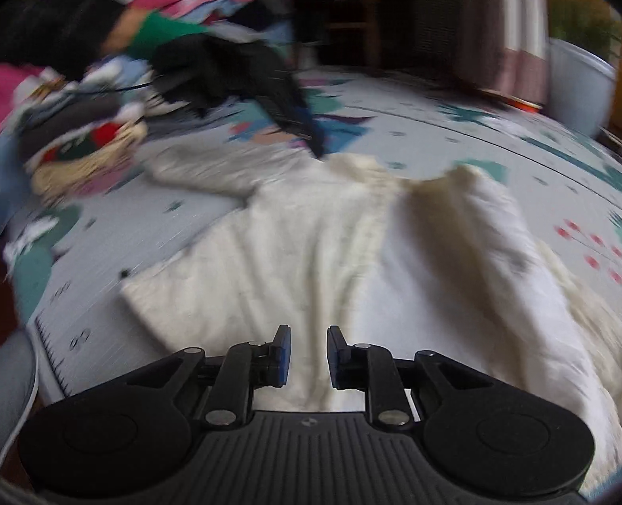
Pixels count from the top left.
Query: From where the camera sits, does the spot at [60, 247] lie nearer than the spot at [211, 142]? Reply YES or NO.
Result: YES
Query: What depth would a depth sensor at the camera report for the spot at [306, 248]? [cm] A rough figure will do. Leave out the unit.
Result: 25
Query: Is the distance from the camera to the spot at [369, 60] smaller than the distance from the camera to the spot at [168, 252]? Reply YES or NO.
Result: NO
